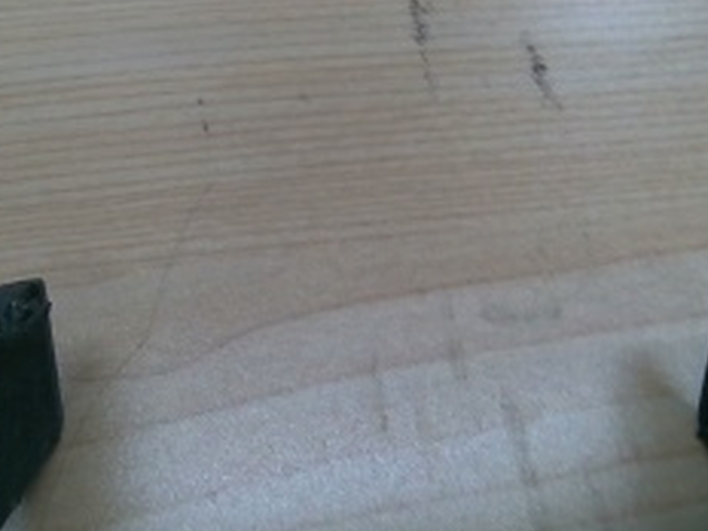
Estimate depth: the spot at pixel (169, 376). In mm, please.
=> 100mm.
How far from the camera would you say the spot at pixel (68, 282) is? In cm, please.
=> 10.6cm.
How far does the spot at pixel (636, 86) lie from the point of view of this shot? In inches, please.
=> 5.1in.
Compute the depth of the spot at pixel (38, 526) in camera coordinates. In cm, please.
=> 8.3cm.
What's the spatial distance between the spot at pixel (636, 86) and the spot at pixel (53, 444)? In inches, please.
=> 4.7in.
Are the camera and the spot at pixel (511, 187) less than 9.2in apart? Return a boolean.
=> True
